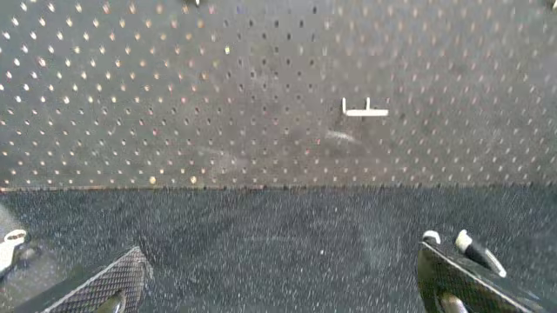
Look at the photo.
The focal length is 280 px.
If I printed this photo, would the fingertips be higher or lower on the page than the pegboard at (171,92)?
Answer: lower
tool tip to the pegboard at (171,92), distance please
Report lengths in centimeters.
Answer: 27.1 centimeters
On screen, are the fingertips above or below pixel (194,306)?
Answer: above
